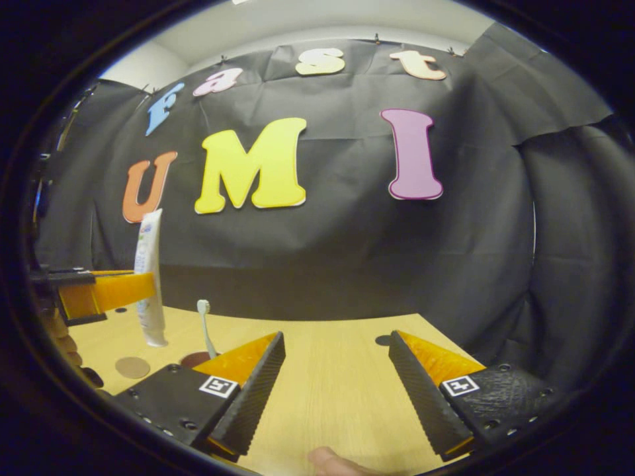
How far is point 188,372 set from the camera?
0.216ft

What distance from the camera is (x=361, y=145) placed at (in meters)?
0.51

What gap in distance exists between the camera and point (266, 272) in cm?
54.5

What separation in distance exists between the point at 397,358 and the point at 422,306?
478 mm

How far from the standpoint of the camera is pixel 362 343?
39.8 cm

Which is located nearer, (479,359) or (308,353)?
(308,353)

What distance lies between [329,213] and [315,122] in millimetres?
316

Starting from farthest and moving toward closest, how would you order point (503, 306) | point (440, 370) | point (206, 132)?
point (206, 132), point (503, 306), point (440, 370)

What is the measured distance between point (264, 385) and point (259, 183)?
21.35 inches

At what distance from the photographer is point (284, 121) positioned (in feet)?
1.78

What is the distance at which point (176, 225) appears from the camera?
54.8cm

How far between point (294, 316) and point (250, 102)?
2.573 ft

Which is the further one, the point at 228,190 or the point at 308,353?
the point at 228,190

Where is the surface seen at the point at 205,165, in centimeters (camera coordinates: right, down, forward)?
(-35.9, -25.8, 56.7)

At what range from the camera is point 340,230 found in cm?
51.6

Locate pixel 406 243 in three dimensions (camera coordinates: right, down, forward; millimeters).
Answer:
(223, 15, 499)

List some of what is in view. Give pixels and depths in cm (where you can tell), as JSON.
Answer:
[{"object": "cup", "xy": [194, 359]}, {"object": "toothpaste", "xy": [153, 321]}, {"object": "desktop", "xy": [323, 370], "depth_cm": 30.6}, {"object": "toothbrush", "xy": [204, 327]}, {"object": "coaster", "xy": [132, 367]}]

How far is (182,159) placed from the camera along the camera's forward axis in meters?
0.57
